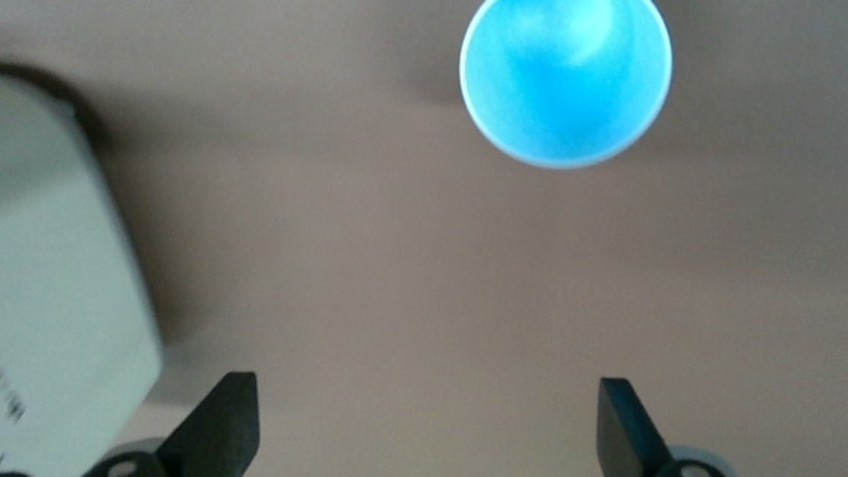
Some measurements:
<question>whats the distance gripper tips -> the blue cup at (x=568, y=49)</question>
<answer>19cm</answer>
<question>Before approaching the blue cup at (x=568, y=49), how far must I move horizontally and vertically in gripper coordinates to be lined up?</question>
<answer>right by 6cm, up by 12cm</answer>
